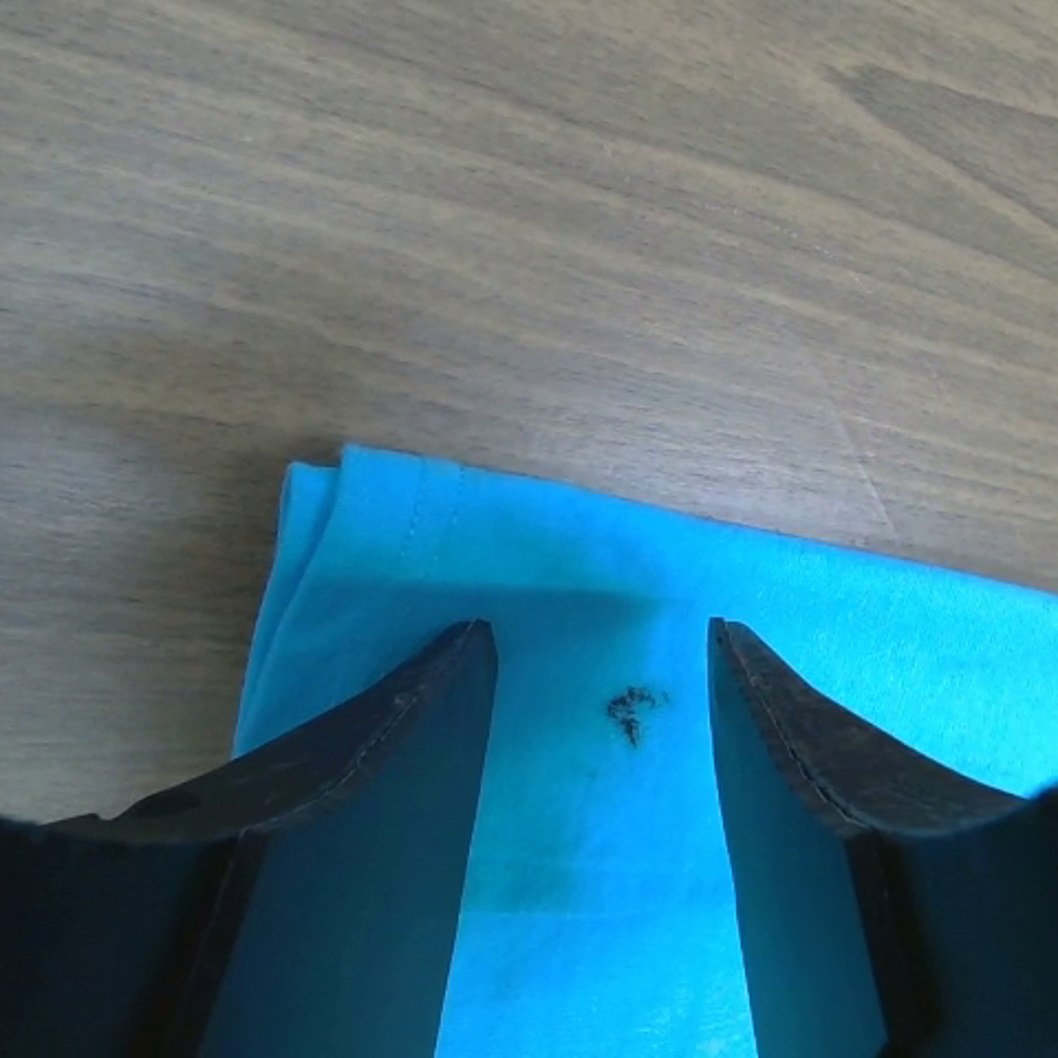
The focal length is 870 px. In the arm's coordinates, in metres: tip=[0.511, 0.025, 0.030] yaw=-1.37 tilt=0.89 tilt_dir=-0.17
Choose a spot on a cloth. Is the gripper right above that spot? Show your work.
Cloth: pixel (598, 931)
Where the gripper would land: (583, 628)
Error right in the image ≈ 0.005 m
Error up in the image ≈ -0.061 m
Image right, in the arm's axes = (cos(yaw), sin(yaw)) = (cos(-1.37), sin(-1.37)) = (0.199, -0.980)
Image up, in the arm's axes = (-sin(yaw), cos(yaw)) = (0.980, 0.199)
Move = error right · image right + error up · image up = 0.005 · (0.199, -0.980) + (-0.061) · (0.980, 0.199) = (-0.059, -0.017) m
Goal = tip + move = (0.511, 0.025) + (-0.059, -0.017) = (0.452, 0.008) m
Distance to move = √((-0.059)² + (-0.017)²) = 0.061 m
Lined up (within 0.02 m)? 0.061 ≥ 0.02, so no
